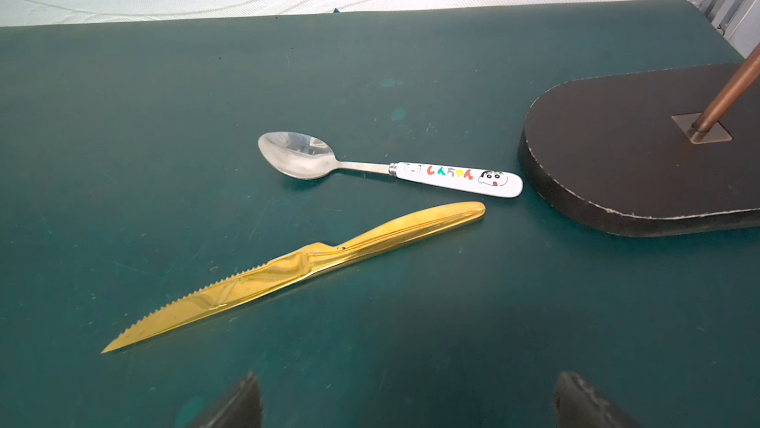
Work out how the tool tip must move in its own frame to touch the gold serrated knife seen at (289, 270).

Shift 2.7 in to the left, 0.9 in down and 3.8 in forward.

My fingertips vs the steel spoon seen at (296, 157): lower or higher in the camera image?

The fingertips are lower in the camera image.

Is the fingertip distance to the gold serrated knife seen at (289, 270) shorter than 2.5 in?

nope

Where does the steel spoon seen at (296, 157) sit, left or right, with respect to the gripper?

Hmm, left.

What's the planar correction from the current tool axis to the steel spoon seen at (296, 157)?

The alignment correction needed for the steel spoon seen at (296, 157) in the tool frame is 3.0 in to the left and 1.0 in up.

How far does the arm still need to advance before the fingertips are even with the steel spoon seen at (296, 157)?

Around 6.5 in to go.

